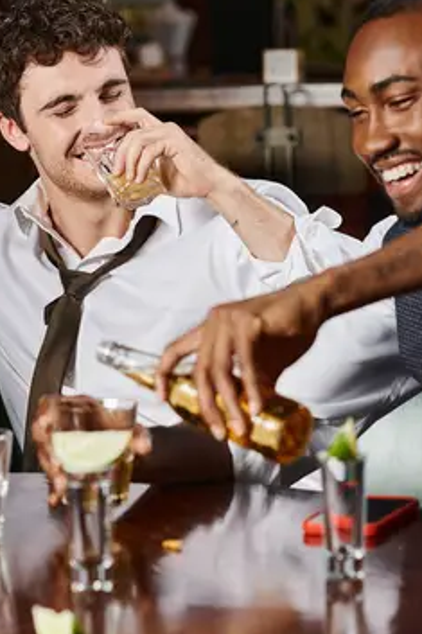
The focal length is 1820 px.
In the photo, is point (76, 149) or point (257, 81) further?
point (257, 81)

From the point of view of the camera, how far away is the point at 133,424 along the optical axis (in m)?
1.96

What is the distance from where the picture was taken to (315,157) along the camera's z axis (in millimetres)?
5301

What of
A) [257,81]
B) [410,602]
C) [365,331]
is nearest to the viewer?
[410,602]

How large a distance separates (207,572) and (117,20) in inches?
53.7

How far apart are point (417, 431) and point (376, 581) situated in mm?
1010

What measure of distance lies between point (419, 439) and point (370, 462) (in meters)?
0.09

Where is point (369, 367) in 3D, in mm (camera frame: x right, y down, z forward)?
(221, 70, 2549)

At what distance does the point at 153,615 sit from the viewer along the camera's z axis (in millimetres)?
1676

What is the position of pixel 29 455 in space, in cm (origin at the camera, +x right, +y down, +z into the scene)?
(-27, 21, 274)

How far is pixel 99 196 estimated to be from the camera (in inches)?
116

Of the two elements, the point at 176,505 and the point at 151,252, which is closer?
the point at 176,505

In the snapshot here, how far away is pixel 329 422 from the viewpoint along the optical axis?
2619 mm

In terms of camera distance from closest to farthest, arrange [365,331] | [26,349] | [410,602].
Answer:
1. [410,602]
2. [365,331]
3. [26,349]

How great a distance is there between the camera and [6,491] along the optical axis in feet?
6.67

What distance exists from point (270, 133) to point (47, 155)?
7.77 ft

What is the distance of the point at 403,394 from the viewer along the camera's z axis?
2.64 metres

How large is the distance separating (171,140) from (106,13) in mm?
309

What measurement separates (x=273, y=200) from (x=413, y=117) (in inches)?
24.9

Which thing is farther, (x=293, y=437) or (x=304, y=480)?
(x=304, y=480)

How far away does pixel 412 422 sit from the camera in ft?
9.07

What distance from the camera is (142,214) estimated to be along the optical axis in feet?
9.46

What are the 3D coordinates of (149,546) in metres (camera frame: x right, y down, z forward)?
(-0.06, 0.24, 1.93)
